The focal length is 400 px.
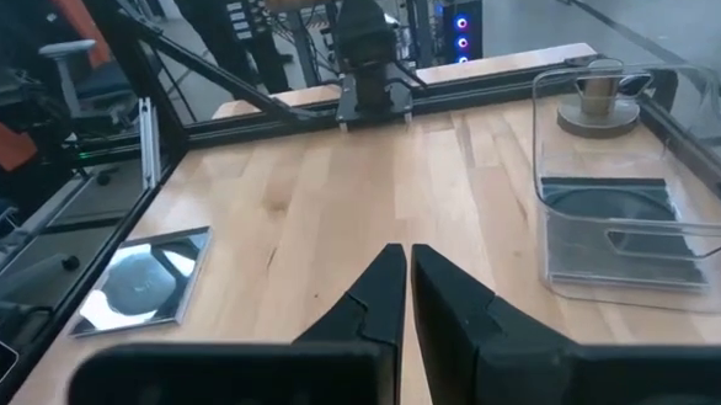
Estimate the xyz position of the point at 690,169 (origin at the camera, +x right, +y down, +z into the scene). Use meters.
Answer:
(0.373, -0.037, 0.435)

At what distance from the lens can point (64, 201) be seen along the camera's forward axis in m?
2.400

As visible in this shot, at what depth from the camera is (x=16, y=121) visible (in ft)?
2.298

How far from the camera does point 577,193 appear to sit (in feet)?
1.448

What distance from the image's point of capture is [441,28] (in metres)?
2.532

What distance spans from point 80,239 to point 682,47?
3.706 m

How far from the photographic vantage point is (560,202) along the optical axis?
43.6 centimetres

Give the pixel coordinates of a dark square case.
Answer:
(617, 228)

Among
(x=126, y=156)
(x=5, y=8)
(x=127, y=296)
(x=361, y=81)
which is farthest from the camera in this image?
(x=5, y=8)

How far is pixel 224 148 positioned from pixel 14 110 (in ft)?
1.200

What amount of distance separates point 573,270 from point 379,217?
21.4 centimetres

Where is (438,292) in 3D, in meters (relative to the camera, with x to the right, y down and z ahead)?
(0.016, 0.018, 0.079)

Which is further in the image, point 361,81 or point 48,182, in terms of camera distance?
point 48,182

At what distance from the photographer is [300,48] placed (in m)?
1.875

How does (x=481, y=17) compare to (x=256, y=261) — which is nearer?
(x=256, y=261)

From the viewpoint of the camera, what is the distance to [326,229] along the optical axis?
0.480 meters

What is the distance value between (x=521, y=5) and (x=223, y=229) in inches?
156.06

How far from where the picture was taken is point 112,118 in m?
2.294
